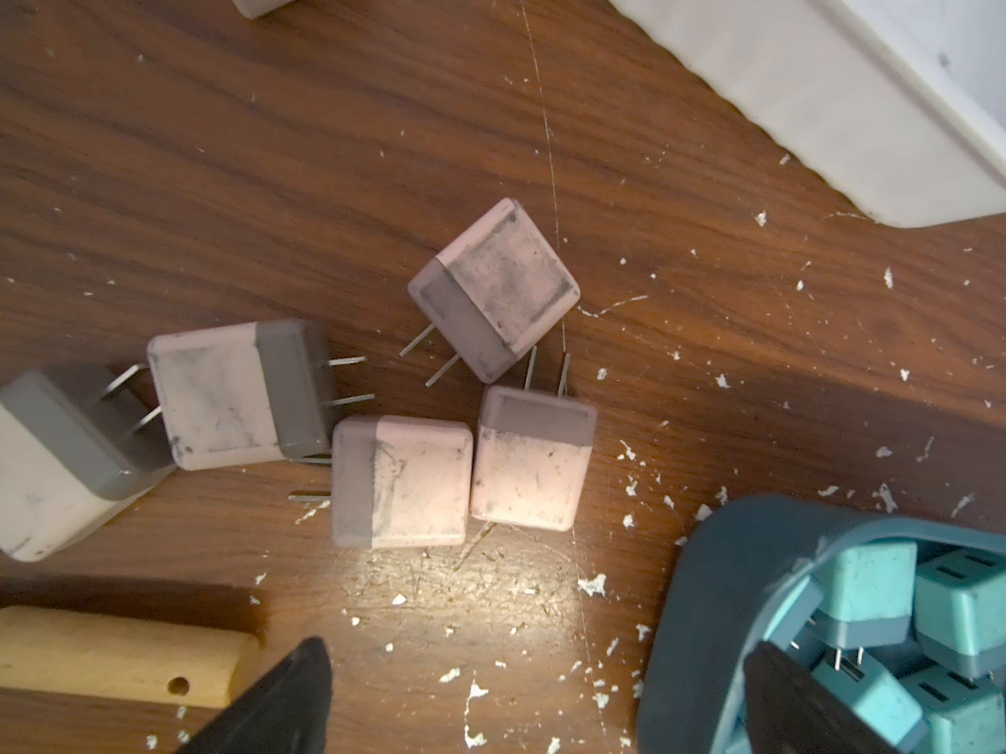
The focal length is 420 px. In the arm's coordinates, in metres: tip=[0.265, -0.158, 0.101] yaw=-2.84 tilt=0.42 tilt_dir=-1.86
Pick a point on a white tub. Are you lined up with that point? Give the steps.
White tub: pixel (952, 108)
Going straight down, the gripper lands at: (493, 531)
Error right in the image ~ 0.119 m
Error up in the image ~ 0.119 m
Image right, in the arm's axes = (cos(yaw), sin(yaw)) = (cos(-2.84), sin(-2.84)) = (-0.955, -0.297)
Image up, in the arm's axes = (-sin(yaw), cos(yaw)) = (0.297, -0.955)
Move = error right * image right + error up * image up = 0.119 * (-0.955, -0.297) + 0.119 * (0.297, -0.955) = (-0.078, -0.149) m
Goal = tip + move = (0.265, -0.158) + (-0.078, -0.149) = (0.187, -0.307) m
Distance to move = sqrt((-0.078)**2 + (-0.149)**2) = 0.168 m
Lined up (within 0.02 m)? 0.168 >= 0.02, so no
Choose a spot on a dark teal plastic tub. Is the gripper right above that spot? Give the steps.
Dark teal plastic tub: pixel (768, 538)
Going straight down, the gripper lands at: (493, 531)
Error right in the image ~ 0.094 m
Error up in the image ~ -0.003 m
Image right, in the arm's axes = (cos(yaw), sin(yaw)) = (cos(-2.84), sin(-2.84)) = (-0.955, -0.297)
Image up, in the arm's axes = (-sin(yaw), cos(yaw)) = (0.297, -0.955)
Move = error right * image right + error up * image up = 0.094 * (-0.955, -0.297) + (-0.003) * (0.297, -0.955) = (-0.091, -0.025) m
Goal = tip + move = (0.265, -0.158) + (-0.091, -0.025) = (0.174, -0.183) m
Distance to move = sqrt((-0.091)**2 + (-0.025)**2) = 0.094 m
Lined up (within 0.02 m)? 0.094 >= 0.02, so no
